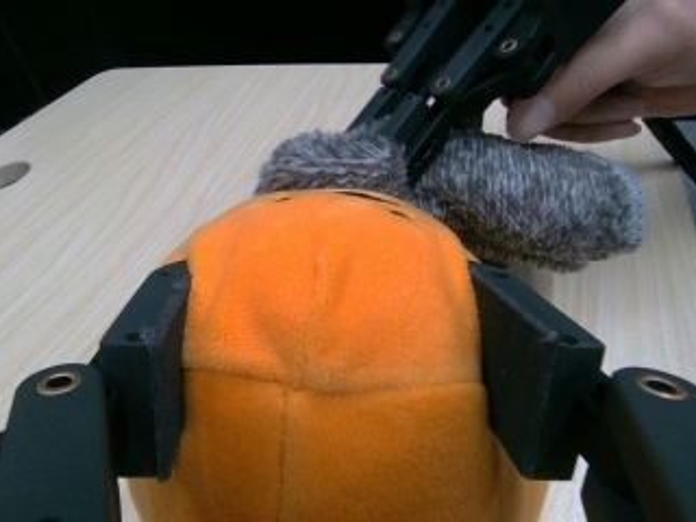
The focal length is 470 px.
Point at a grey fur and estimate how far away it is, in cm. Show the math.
Position in the image: (523, 201)
Endpoints: (270, 158), (642, 224)
Size in the image = sqrt((642 - 270)^2 + (224 - 158)^2) = 378 px
Real size ≈ 12.7 cm
Distance from the camera = focal length * real size / size in the image = 470 * 12.7 / 378 = 15.8 cm
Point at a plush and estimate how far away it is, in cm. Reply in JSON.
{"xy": [325, 316], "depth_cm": 8.2}
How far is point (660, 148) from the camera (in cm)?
30.3
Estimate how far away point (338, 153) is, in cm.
16.1
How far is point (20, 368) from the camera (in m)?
0.254
